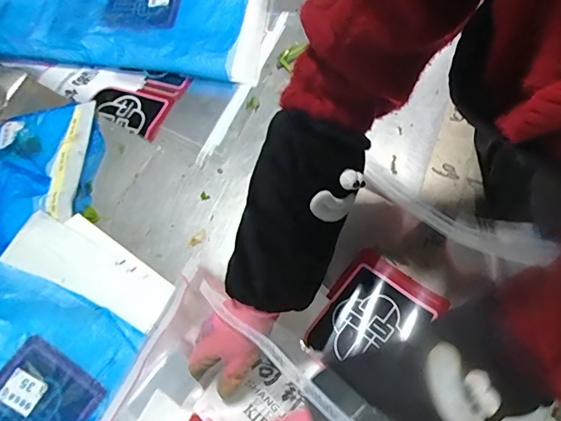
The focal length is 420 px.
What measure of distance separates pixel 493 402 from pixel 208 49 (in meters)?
0.624

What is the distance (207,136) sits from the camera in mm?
643

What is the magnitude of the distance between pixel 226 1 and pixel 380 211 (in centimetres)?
48.9

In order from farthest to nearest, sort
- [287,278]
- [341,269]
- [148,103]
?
[148,103] > [341,269] > [287,278]

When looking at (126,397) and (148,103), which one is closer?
(126,397)

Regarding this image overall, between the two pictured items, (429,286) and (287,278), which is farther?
(429,286)

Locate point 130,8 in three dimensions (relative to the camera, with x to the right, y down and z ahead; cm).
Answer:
(-26.1, -35.7, 80.5)

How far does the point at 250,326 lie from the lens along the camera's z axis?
0.393m

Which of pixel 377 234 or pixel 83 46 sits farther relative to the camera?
pixel 83 46

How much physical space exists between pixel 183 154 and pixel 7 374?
0.349 metres

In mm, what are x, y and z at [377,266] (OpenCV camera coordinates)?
(122, 70, 506)

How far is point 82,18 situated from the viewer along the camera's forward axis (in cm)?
78.0

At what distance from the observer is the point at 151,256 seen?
1.918 feet

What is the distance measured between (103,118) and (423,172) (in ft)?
1.645

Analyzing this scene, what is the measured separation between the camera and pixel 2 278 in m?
0.523

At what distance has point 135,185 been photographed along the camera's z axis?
646 millimetres

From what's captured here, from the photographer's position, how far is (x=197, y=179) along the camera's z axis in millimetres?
626

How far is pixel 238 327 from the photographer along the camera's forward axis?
1.301 ft

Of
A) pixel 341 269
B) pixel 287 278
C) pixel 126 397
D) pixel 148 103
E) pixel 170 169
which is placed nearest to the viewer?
pixel 287 278

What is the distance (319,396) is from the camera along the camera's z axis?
0.336 m

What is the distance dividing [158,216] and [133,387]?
240 mm

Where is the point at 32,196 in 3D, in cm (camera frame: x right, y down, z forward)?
(-33.7, -1.7, 62.4)

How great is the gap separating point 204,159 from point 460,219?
0.372 m
